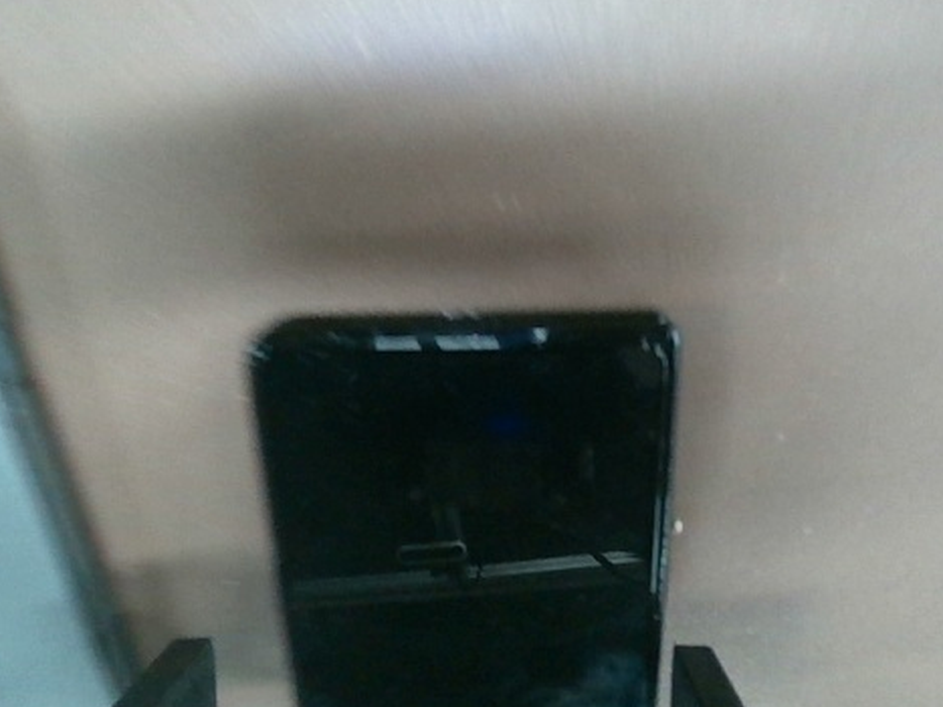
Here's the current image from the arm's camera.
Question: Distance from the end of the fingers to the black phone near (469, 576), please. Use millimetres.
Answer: 37 millimetres

